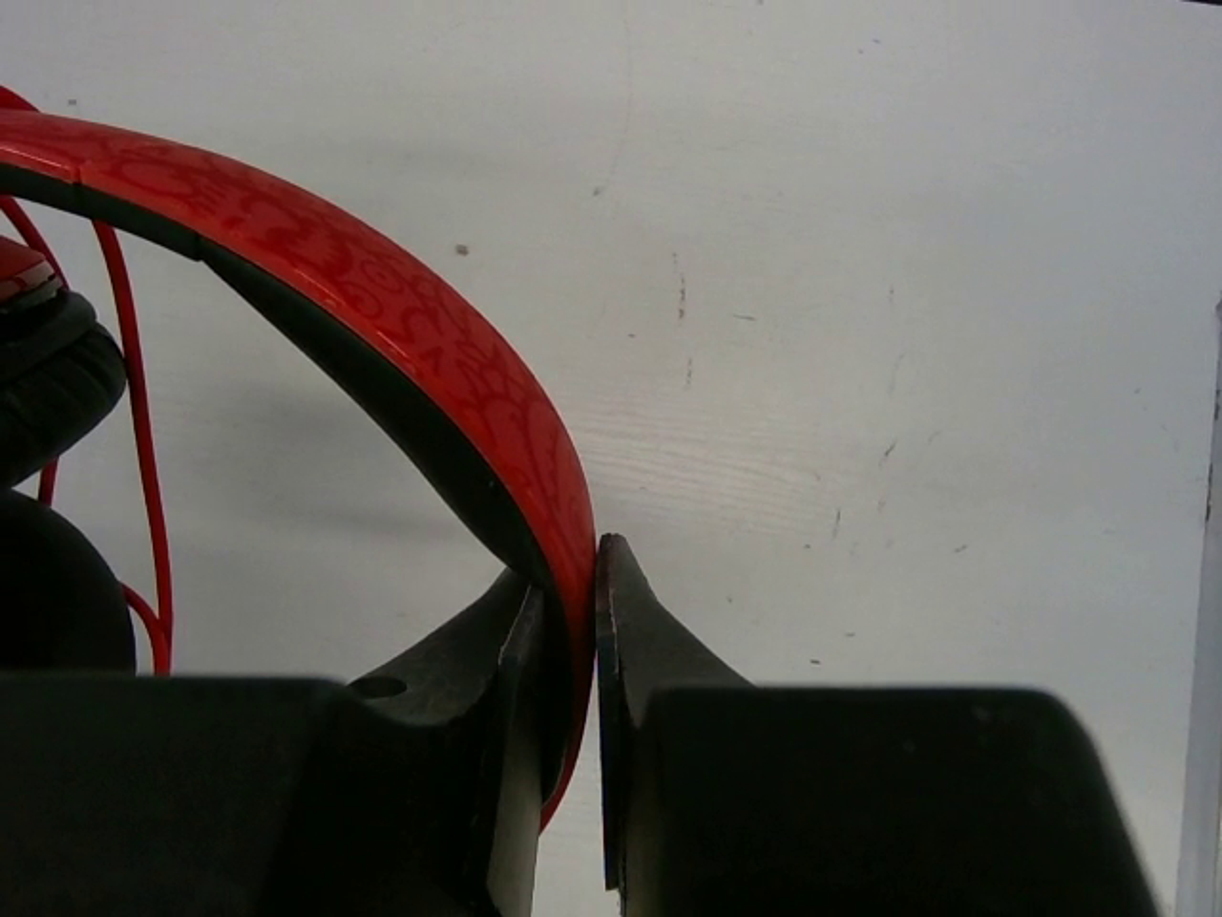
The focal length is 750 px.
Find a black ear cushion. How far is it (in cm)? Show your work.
Pixel: (62, 396)
Edges: (29, 370), (75, 442)
Size in pixels = √((75 − 29)² + (442 − 370)²) = 85 px
Actual size ≈ 1.3 cm
Distance from the camera = focal length × actual size ÷ size in pixels = 750 × 1.3 ÷ 85 = 11.5 cm
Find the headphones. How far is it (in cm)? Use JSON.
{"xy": [417, 358], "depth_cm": 9.9}
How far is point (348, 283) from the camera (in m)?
0.10
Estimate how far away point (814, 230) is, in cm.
37.6
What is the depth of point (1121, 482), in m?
0.38
